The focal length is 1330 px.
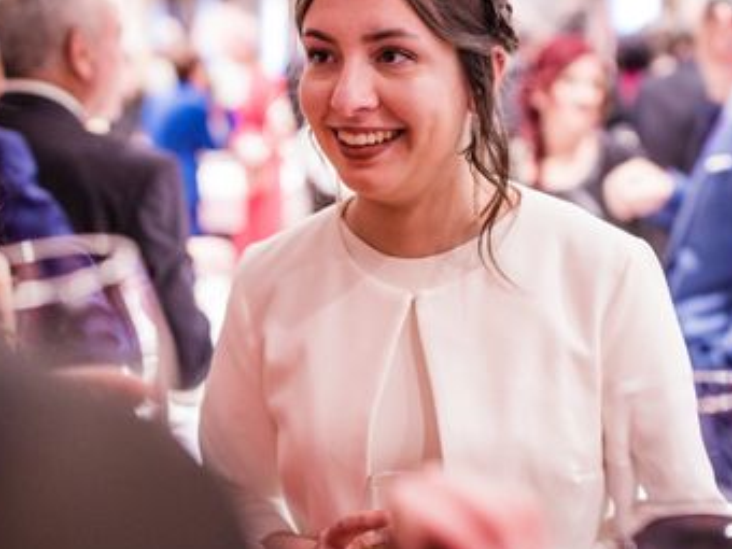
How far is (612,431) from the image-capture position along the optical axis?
162 centimetres

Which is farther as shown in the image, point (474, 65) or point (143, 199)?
point (143, 199)

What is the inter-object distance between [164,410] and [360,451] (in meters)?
0.59

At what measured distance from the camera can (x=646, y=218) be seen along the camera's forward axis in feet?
14.9

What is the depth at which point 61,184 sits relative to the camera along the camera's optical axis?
3.16 metres

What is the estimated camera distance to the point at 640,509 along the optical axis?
104cm

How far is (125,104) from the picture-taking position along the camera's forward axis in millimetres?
8819

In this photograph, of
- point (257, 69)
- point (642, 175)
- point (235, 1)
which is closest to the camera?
point (642, 175)

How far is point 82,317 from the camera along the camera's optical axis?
1.02 meters

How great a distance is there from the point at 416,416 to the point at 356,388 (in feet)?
0.27

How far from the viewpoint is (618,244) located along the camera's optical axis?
1.65m

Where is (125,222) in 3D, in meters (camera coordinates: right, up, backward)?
(-0.56, 0.12, -3.16)

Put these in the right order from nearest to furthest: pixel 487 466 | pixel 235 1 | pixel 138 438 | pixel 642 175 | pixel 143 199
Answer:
pixel 138 438
pixel 487 466
pixel 143 199
pixel 642 175
pixel 235 1

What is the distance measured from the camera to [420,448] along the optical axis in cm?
162

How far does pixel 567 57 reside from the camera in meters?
4.24

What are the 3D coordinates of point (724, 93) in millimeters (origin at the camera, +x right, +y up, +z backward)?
(1067, 539, -3898)

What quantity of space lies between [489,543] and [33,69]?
284 cm

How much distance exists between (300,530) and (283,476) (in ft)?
0.24

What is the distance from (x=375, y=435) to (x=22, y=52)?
210 centimetres

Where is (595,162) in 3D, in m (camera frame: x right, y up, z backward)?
(0.73, 0.36, -4.22)

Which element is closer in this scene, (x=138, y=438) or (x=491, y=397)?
(x=138, y=438)

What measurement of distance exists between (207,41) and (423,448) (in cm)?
758

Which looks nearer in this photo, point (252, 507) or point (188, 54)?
point (252, 507)
